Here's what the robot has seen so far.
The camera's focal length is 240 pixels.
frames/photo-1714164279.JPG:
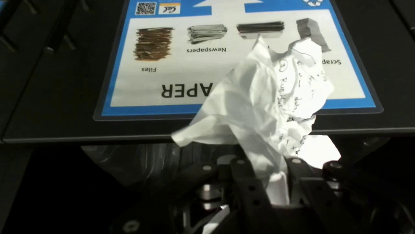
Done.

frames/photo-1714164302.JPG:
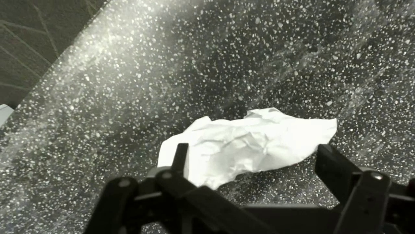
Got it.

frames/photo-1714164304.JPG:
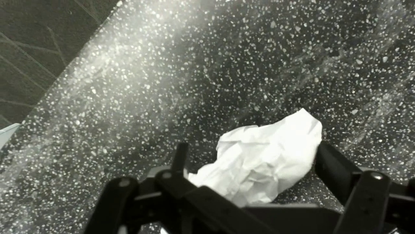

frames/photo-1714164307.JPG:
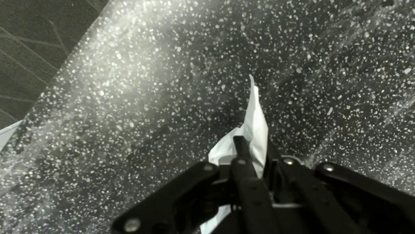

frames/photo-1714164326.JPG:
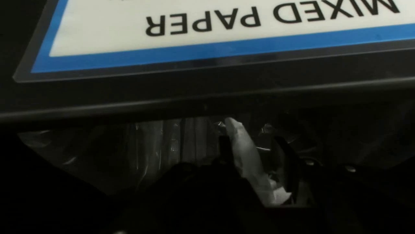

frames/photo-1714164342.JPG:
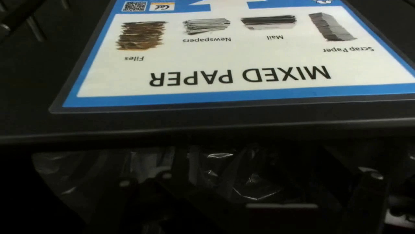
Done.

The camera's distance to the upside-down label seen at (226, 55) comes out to 21.9 centimetres.
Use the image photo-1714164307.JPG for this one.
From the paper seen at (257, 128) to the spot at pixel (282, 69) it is 5.5 centimetres.
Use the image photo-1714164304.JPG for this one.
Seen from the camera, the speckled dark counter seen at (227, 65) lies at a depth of 18.6 centimetres.
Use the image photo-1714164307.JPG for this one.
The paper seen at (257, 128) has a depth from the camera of 15.2 centimetres.
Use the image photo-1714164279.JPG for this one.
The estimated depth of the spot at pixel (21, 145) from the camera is 24.8 centimetres.
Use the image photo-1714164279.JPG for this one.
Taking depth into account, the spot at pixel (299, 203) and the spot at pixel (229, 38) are 23.6 centimetres apart.
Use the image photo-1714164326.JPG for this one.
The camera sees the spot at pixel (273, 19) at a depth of 14.1 centimetres.
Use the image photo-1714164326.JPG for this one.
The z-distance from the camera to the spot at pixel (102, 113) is 12.1 centimetres.
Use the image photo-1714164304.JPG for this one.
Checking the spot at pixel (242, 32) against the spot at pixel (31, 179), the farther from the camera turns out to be the spot at pixel (31, 179).
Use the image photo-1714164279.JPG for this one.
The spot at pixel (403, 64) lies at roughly 27.0 centimetres from the camera.
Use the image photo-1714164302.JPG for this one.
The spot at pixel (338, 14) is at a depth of 19.3 centimetres.
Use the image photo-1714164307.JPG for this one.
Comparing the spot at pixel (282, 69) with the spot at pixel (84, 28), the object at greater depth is the spot at pixel (84, 28).
